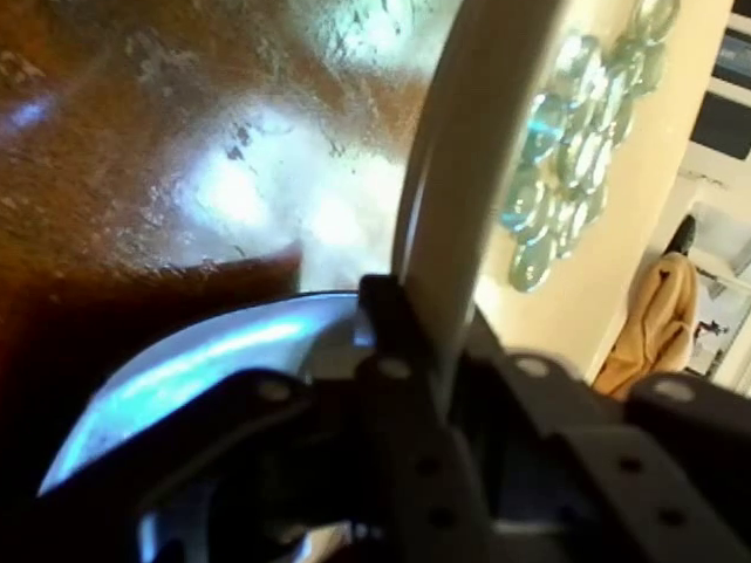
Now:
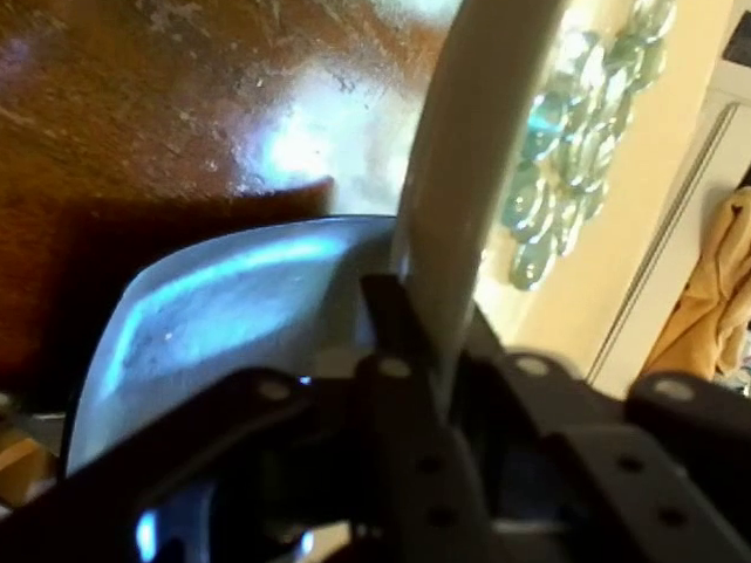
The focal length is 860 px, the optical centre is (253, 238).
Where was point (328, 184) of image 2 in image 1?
[306, 257]
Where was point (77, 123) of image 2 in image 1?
[43, 190]
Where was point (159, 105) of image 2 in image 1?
[140, 169]
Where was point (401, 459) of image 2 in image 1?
on the gripper
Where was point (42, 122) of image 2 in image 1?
[1, 189]
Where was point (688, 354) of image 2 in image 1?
hidden
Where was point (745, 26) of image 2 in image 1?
hidden
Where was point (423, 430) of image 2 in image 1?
on the gripper
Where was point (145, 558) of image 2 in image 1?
on the gripper
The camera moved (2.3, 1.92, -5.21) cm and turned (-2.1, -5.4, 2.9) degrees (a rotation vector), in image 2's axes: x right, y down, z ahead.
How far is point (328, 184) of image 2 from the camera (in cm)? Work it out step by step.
In image 1: (306, 257)
Lens distortion: small
With the camera's turn undone = (306, 257) rotated by (2.1, 5.4, -2.9) degrees = (388, 221)
Parallax in x = 388 - 328 = 60 px
Pixels from centre = 388 - 253 = 135 px
Depth = (focal length * move right - pixels from centre * move ahead) / parallax = (860 * 2.3 - 135 * (-5.21)) / 60 = (1978 - (-703.35)) / 60 = 2681.35 / 60 = 44.7 cm
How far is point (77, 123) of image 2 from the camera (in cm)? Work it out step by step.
In image 1: (43, 190)
Lens distortion: small
With the camera's turn undone = (43, 190) rotated by (2.1, 5.4, -2.9) degrees = (124, 168)
Parallax in x = 124 - 77 = 47 px
Pixels from centre = 124 - 253 = -129 px
Depth = (focal length * move right - pixels from centre * move ahead) / parallax = (860 * 2.3 - (-129) * (-5.21)) / 47 = (1978 - 672.09) / 47 = 1305.91 / 47 = 27.8 cm
